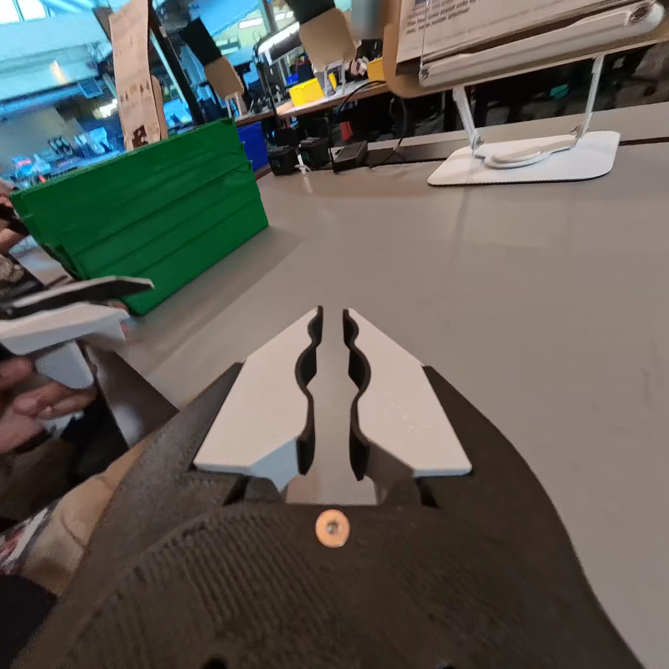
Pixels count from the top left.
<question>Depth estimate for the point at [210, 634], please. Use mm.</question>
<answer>39 millimeters</answer>
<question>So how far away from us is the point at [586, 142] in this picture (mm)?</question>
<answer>401 millimeters</answer>
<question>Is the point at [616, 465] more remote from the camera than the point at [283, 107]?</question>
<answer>no</answer>
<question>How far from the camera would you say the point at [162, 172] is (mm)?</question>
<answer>359 millimeters</answer>
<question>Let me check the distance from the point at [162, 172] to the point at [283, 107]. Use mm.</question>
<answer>2323 millimeters</answer>
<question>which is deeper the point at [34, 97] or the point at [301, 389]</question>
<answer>the point at [34, 97]</answer>
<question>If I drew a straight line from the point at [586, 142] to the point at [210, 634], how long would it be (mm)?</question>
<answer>610 millimeters</answer>
